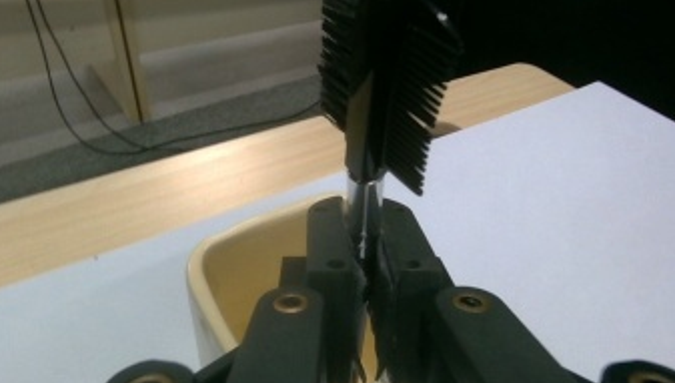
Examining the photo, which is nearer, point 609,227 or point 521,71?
point 609,227

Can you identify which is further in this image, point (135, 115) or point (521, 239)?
point (135, 115)

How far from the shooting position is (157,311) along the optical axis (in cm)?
24.8

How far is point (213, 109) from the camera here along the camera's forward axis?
158.2 centimetres

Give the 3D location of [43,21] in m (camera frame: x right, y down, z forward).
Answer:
(-0.738, -0.427, 1.059)

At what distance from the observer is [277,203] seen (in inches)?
12.95

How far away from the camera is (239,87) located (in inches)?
64.19

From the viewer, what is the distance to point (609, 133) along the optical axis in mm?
476

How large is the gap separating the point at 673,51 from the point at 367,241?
1099 millimetres

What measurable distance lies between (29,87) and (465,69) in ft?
4.244

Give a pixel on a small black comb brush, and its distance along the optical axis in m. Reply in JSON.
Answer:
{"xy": [385, 77], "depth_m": 0.076}

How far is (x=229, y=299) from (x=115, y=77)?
1309 millimetres

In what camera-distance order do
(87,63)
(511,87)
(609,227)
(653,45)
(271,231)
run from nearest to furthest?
(271,231) < (609,227) < (511,87) < (653,45) < (87,63)

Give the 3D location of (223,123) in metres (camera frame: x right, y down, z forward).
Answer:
(-0.406, -0.240, 1.529)

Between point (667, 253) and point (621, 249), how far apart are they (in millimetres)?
39

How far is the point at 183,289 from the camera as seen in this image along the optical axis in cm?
26.2

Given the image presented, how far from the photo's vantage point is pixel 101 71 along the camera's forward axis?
4.100 ft

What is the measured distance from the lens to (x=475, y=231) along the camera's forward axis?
338 millimetres
